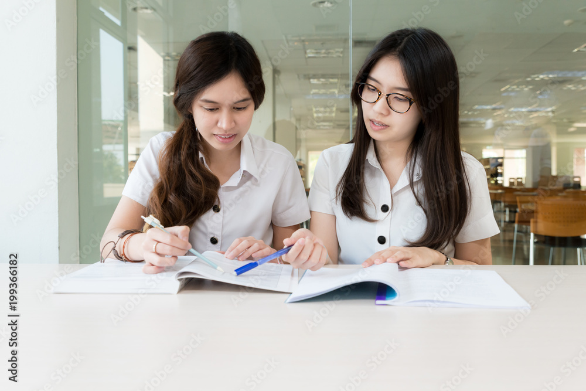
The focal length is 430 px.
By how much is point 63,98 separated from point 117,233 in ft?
5.35

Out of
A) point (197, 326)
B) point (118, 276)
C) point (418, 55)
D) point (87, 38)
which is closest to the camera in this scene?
point (197, 326)

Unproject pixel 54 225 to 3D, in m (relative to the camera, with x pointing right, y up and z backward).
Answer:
(-1.28, -0.16, -2.31)

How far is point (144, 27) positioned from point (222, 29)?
0.52m

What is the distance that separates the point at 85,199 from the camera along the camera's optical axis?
265 centimetres

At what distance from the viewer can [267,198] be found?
53.7 inches

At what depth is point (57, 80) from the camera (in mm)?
2324

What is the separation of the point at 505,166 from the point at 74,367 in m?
2.96

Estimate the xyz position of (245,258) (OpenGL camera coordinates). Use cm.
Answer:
(-12, -15, -104)

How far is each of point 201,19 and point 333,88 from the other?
0.97m

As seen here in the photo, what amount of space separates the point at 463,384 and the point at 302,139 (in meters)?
2.43

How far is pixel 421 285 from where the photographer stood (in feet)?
2.74

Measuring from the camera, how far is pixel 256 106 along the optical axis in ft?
4.32

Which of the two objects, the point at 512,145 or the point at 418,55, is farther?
the point at 512,145

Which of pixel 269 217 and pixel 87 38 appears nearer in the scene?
pixel 269 217

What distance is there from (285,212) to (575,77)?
2426mm

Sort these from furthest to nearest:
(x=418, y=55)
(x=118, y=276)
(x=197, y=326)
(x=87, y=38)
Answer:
(x=87, y=38) > (x=418, y=55) > (x=118, y=276) > (x=197, y=326)

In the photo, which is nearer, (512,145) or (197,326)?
(197,326)

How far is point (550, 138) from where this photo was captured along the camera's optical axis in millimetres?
2881

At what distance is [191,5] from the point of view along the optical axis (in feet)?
9.14

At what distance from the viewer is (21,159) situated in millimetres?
2221

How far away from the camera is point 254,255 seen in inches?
41.4

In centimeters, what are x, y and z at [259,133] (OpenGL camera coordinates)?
(-22, 40, -283)
